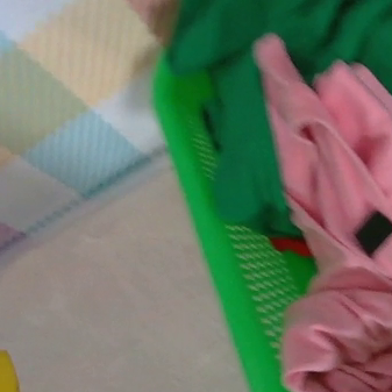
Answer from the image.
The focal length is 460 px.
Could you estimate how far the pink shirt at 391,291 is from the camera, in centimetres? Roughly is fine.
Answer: 23cm
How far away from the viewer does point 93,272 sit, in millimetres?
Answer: 449mm
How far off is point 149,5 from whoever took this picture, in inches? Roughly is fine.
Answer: 14in
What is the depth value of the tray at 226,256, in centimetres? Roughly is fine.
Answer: 27cm
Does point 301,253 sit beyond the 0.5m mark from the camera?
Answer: No
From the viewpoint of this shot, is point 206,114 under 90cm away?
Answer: Yes
